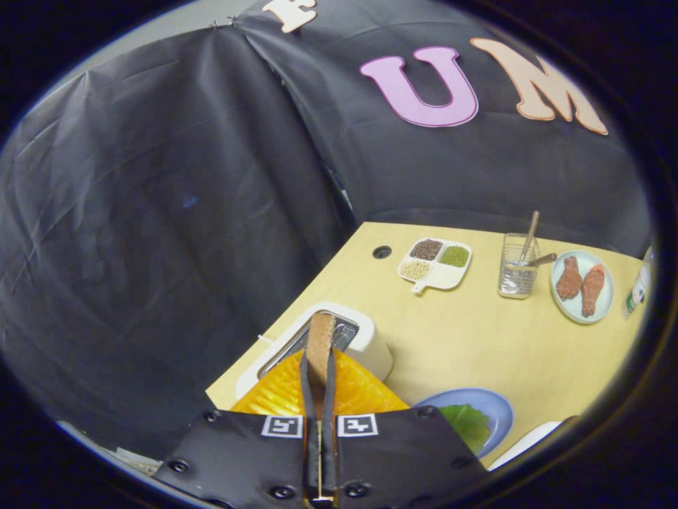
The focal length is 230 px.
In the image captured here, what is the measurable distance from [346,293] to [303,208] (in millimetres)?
416

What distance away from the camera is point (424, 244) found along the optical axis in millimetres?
595

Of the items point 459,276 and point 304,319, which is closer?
point 304,319

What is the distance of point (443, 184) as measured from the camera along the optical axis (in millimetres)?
664

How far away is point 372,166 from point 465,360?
0.727 metres

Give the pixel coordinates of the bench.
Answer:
(478, 340)

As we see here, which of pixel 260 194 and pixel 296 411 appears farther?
pixel 260 194

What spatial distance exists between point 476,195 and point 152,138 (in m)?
1.017

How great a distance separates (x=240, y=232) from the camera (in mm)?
680

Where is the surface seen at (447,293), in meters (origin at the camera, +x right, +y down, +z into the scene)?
(0.238, 0.095, 0.461)

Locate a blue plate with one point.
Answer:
[496, 408]

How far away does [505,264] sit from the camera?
0.359m

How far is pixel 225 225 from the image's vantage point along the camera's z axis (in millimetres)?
647

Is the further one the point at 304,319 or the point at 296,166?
the point at 296,166

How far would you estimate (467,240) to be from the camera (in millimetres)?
565

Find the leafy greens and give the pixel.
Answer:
[467, 421]

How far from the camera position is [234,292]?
0.677 meters

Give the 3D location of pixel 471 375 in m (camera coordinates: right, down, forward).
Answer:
(0.231, 0.230, 0.294)

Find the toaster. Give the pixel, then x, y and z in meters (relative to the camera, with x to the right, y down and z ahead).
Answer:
(368, 340), at (0.037, 0.119, 0.263)

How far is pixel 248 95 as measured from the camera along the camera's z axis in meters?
0.597

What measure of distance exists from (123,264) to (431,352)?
0.790 metres
